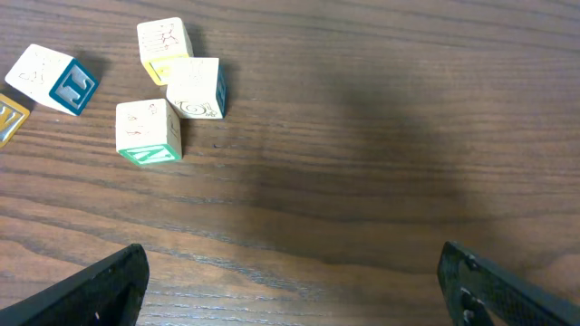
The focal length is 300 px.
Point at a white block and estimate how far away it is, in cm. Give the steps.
Pixel: (196, 87)
Edge pixels: (196, 58), (196, 118)
Size in pixels = 118 - 58 = 60 px
Physical size ~ 3.9 cm
Depth = focal length * physical size / size in pixels = 300 * 3.9 / 60 = 19.5 cm
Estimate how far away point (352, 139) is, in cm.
20.6
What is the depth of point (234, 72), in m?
0.22
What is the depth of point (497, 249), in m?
0.18
